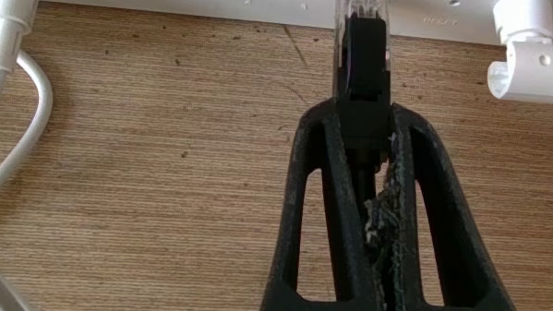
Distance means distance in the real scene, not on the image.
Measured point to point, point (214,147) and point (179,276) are 0.034 m apart.
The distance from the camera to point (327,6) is 0.162 m.
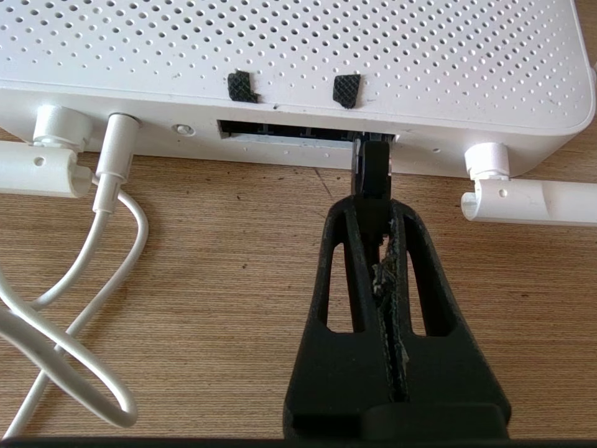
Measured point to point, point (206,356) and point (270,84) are 0.091 m apart.
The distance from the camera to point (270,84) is 0.130 m.
